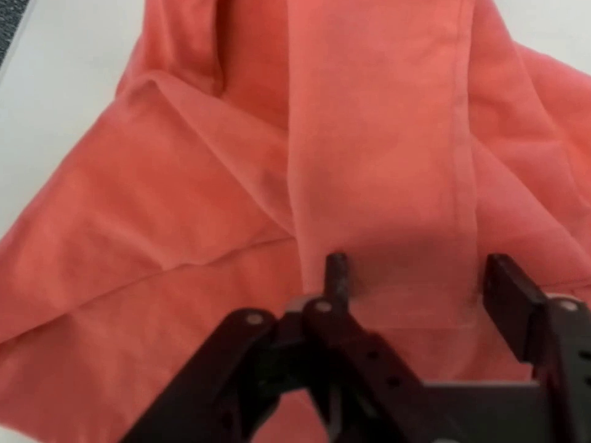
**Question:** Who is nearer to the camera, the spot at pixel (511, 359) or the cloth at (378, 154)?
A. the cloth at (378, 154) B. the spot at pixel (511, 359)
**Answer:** A. the cloth at (378, 154)

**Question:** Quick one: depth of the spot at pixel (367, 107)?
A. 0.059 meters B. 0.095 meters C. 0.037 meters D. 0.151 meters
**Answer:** D. 0.151 meters

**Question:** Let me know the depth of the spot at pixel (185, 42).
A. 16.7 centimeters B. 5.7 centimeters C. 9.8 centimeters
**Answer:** A. 16.7 centimeters

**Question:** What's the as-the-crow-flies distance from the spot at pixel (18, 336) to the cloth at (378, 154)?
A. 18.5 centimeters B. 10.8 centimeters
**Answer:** A. 18.5 centimeters

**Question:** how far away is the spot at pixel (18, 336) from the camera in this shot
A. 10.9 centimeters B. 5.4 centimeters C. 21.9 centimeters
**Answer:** C. 21.9 centimeters

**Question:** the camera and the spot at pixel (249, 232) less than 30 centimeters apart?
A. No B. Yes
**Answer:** B. Yes

